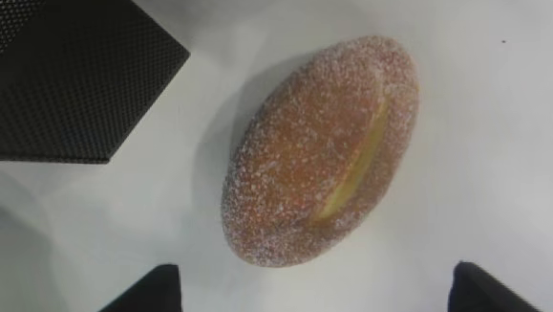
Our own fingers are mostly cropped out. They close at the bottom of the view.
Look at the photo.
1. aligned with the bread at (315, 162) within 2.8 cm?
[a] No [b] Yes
b
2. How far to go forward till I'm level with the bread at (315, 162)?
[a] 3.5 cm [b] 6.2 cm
b
